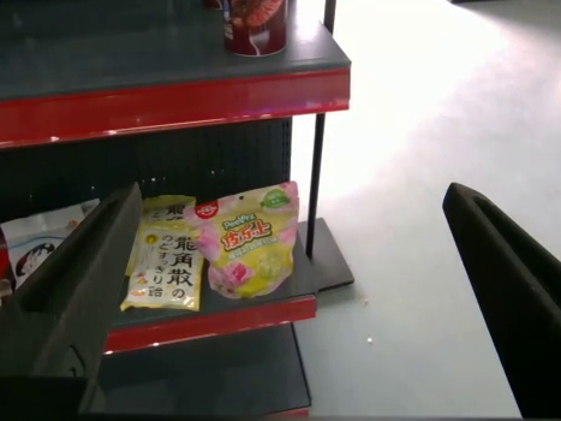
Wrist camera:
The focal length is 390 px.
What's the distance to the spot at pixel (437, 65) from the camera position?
238.6 cm
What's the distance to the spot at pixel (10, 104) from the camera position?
33.8 cm
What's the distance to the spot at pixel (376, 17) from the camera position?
283.4 cm
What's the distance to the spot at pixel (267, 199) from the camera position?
58.9 cm
